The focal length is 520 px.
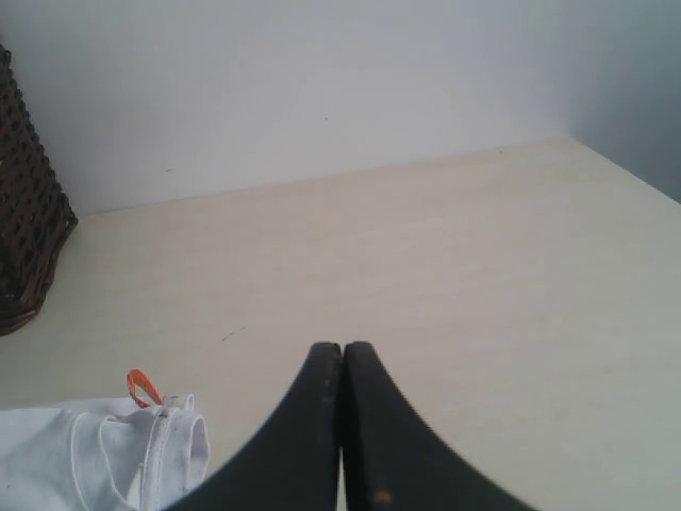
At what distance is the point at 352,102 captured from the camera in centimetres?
64.4

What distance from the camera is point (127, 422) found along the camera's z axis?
334 mm

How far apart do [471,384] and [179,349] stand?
0.772ft

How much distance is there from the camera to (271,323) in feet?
1.490

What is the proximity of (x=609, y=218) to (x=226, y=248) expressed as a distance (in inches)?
15.78

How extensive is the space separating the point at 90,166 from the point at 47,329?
0.237m

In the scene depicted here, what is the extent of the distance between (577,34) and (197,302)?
0.538 meters

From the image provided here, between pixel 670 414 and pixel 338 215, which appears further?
pixel 338 215

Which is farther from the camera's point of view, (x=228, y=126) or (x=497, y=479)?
(x=228, y=126)

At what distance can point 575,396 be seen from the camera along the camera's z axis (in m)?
0.356

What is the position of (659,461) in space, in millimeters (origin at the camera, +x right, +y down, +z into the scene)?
(188, 133, 310)

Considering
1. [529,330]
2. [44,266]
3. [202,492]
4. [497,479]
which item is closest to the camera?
[202,492]

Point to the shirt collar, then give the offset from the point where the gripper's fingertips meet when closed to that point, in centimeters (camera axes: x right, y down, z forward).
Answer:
(160, 444), offset (-10.4, 8.6, 18.3)

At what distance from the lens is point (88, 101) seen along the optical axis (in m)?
0.596

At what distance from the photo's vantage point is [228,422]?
367 millimetres

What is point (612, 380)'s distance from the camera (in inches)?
14.31

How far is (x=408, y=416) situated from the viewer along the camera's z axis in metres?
0.085

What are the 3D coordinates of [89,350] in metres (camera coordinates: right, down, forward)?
(-0.211, 0.098, 0.448)
